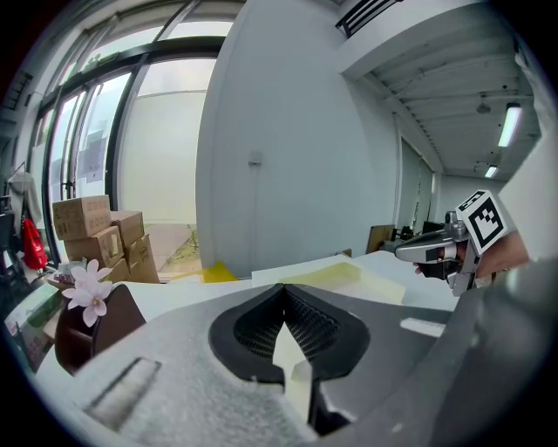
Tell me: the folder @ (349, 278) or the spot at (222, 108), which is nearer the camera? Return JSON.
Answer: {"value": "folder @ (349, 278)"}
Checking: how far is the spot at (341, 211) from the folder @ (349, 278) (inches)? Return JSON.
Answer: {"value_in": 34.6}
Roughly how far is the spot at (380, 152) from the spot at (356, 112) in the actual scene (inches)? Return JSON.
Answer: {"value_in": 21.4}
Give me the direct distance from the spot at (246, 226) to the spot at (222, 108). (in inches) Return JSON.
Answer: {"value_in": 31.8}
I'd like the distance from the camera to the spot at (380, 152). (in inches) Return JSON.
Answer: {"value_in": 47.7}
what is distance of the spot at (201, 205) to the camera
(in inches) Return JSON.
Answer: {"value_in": 28.9}
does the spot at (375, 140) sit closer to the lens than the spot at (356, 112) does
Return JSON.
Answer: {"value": false}
